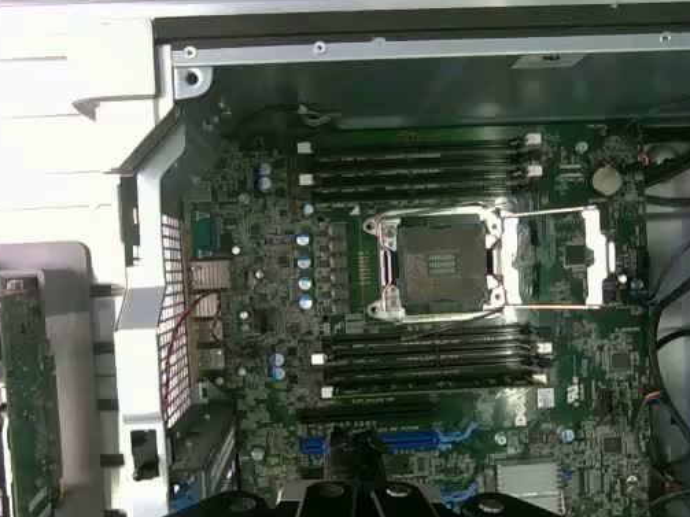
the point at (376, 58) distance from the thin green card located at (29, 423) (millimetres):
277
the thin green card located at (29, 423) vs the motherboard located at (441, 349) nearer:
thin green card
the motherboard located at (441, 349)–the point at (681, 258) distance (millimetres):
182
